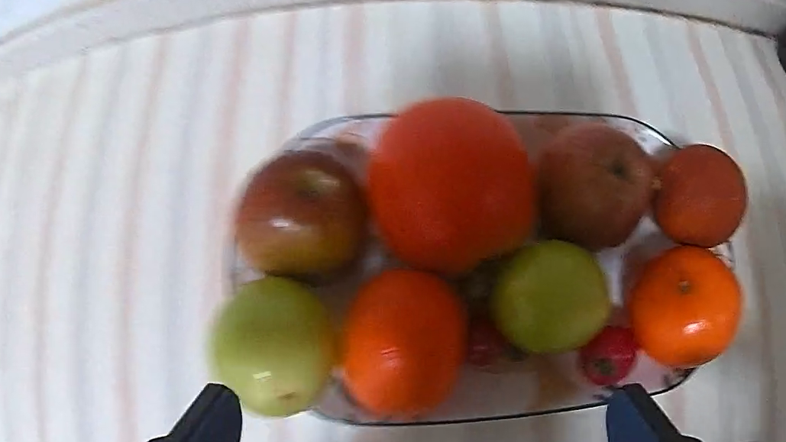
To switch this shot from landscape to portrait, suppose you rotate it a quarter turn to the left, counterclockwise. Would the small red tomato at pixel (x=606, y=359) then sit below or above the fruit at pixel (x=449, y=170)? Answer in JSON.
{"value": "above"}

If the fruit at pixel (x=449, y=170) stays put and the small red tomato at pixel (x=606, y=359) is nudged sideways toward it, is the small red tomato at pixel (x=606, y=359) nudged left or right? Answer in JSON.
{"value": "left"}

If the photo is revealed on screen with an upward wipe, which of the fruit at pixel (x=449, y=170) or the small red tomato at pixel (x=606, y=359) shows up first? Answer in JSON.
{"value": "the small red tomato"}

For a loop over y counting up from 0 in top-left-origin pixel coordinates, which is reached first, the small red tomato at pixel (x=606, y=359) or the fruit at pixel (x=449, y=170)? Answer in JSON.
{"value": "the fruit"}

